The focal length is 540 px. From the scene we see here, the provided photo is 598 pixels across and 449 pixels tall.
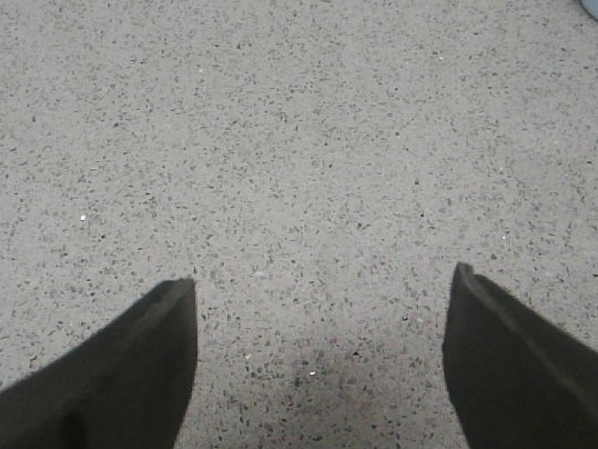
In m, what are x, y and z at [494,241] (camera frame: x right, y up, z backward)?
(0.099, -0.009, -0.274)

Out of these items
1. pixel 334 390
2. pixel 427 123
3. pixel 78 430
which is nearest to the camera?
pixel 78 430

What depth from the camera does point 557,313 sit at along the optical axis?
0.845 feet

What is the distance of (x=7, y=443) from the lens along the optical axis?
0.064m

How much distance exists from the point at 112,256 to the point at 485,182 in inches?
7.78

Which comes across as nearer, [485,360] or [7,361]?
[485,360]

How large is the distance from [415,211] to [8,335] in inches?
8.09

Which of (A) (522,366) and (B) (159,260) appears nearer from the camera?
(A) (522,366)

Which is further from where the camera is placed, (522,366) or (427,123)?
(427,123)

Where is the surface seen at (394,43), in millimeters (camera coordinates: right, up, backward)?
(60, 113, -333)

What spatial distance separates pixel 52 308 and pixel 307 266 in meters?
0.123

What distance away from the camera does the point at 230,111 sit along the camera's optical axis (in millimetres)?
316

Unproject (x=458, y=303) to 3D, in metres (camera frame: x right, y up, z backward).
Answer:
(0.032, -0.016, -0.110)

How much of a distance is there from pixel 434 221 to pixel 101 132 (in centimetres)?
19.2

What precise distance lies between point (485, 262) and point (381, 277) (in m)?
0.053

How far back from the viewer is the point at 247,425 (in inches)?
9.60

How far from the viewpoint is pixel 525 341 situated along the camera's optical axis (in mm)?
84

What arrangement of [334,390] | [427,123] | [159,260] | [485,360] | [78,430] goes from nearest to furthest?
[78,430], [485,360], [334,390], [159,260], [427,123]

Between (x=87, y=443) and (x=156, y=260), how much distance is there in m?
0.208

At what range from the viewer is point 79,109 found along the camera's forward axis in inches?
12.63

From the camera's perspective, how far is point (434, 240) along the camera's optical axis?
10.87 inches

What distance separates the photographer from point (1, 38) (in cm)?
34.8

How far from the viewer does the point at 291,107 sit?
1.036ft
